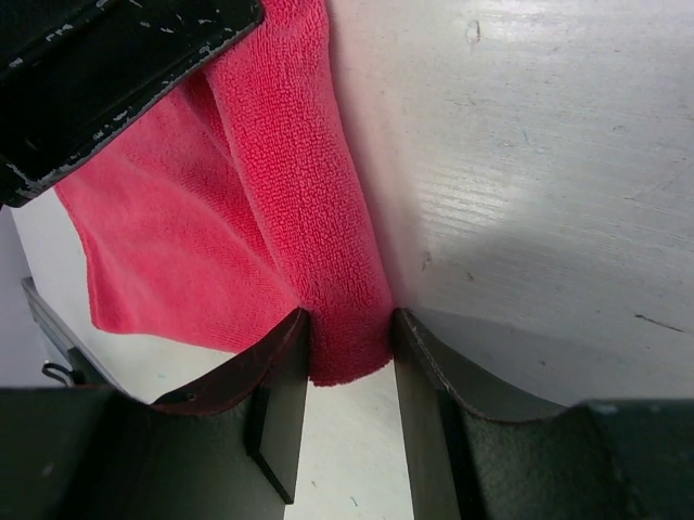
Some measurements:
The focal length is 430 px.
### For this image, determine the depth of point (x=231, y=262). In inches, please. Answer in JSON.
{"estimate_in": 7.6}

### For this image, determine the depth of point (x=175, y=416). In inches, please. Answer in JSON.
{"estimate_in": 1.7}

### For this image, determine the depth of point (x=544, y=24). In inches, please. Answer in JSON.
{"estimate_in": 3.8}

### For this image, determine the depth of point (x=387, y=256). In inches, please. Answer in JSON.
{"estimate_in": 5.8}

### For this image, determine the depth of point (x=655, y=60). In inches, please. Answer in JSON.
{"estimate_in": 3.3}

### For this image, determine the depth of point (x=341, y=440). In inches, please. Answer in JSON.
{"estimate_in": 8.0}

